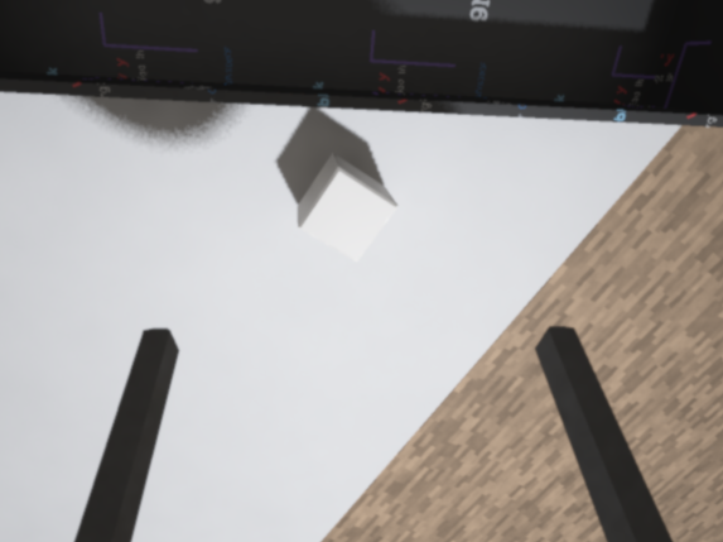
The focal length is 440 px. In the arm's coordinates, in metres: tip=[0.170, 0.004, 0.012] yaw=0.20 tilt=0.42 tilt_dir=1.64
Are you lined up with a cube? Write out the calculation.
Cube: at (345, 207)
Spot straight below the gripper: (335, 232)
Error right in the image: about 0.001 m
Error up in the image: about 0.021 m
Image right, in the arm's axes = (cos(yaw), sin(yaw)) = (cos(0.20), sin(0.20)) = (0.980, 0.199)
Image up, in the arm's axes = (-sin(yaw), cos(yaw)) = (-0.199, 0.980)
Move = error right * image right + error up * image up = 0.001 * (0.980, 0.199) + 0.021 * (-0.199, 0.980) = (-0.003, 0.021) m
New position = tip + move = (0.170, 0.004) + (-0.003, 0.021) = (0.167, 0.025) m
Length of the move = sqrt((-0.003)^2 + 0.021^2) = 0.021 m
Lined up (within 0.02 m)? 0.021 >= 0.02, so no
